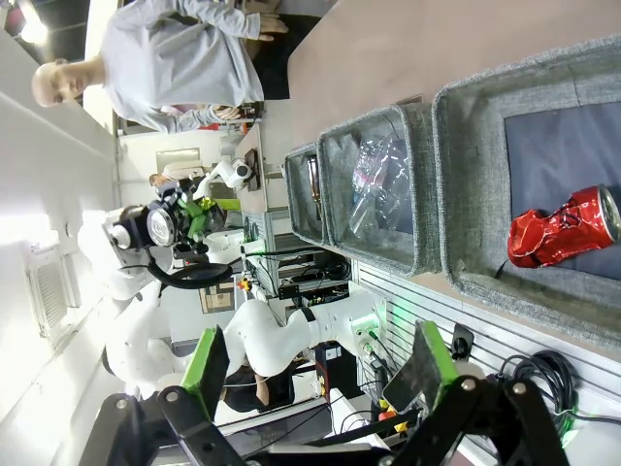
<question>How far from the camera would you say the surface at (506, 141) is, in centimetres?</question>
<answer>33.9 cm</answer>
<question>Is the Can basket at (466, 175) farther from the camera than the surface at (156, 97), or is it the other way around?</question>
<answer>The surface at (156, 97)</answer>
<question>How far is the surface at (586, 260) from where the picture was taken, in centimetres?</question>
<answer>26.3 cm</answer>
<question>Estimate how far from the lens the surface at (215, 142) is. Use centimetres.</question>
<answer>527.5 cm</answer>
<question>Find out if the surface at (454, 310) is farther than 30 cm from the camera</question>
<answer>Yes</answer>
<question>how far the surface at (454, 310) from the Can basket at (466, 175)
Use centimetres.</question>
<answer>39.8 cm</answer>
